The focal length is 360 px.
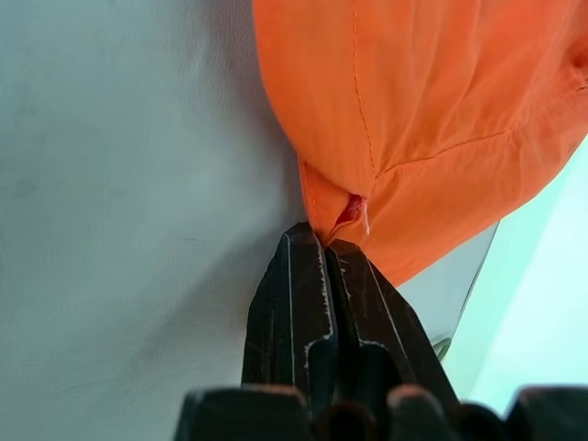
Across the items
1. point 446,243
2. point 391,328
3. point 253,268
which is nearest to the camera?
point 391,328

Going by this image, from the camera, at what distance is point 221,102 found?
7.3cm

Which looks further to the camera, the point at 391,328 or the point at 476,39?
the point at 476,39

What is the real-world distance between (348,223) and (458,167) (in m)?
0.060

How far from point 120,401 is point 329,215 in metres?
0.065

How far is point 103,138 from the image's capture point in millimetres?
64

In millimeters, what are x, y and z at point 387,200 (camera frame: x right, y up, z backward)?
(28, 5, -106)

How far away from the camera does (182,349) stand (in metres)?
0.089

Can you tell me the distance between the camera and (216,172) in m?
0.079

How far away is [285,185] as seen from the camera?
0.088 metres

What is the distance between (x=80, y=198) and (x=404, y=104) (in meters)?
0.078

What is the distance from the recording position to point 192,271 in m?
0.083

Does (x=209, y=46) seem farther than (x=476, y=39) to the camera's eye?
No

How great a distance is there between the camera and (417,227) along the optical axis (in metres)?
0.120

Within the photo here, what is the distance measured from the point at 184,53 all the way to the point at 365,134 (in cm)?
4.4

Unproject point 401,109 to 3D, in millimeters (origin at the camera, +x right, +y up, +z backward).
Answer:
(29, 28, -94)

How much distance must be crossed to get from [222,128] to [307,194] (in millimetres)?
23

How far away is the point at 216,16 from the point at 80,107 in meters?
0.029

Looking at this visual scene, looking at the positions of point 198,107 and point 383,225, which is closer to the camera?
point 198,107

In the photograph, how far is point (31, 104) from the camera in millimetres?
57

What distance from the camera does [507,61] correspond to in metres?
0.120

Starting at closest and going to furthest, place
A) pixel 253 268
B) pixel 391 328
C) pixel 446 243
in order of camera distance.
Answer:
1. pixel 391 328
2. pixel 253 268
3. pixel 446 243

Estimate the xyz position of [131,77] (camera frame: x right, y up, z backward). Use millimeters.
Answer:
(-28, 25, -64)
